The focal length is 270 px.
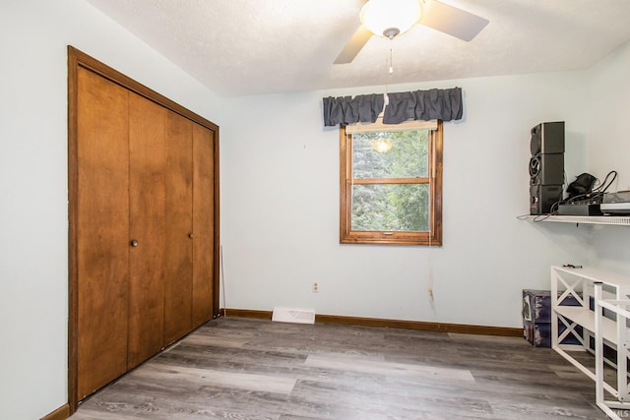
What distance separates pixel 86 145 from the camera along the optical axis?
5.57 ft

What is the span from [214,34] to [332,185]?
170cm

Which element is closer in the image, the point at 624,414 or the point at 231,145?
the point at 624,414

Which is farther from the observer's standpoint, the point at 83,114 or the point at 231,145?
the point at 231,145

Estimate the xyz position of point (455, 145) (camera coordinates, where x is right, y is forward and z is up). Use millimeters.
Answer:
(1427, 2744, 661)

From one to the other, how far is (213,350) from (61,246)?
4.68ft

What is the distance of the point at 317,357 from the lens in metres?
2.25

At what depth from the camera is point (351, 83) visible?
2.80 metres

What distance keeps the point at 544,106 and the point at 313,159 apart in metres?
2.30

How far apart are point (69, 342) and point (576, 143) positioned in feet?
14.0

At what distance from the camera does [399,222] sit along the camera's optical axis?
2920mm

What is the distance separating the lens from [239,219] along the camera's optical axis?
3.18 m

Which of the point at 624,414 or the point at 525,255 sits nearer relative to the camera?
the point at 624,414

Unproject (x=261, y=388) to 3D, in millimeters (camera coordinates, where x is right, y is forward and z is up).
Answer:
(-369, 1858, -1227)

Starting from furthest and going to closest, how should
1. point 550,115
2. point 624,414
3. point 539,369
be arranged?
point 550,115
point 539,369
point 624,414

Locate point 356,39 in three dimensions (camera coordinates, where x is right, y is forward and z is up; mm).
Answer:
(261, 1685, 1063)

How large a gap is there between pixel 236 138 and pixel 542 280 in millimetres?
3528

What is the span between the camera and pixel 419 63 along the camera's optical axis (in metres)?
2.40

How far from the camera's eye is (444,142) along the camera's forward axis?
2.76 metres

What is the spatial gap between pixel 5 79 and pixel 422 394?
293cm

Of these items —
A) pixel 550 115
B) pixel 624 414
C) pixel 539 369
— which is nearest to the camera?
pixel 624 414

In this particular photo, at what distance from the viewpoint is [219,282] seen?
124 inches

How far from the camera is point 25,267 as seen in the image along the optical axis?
140 cm
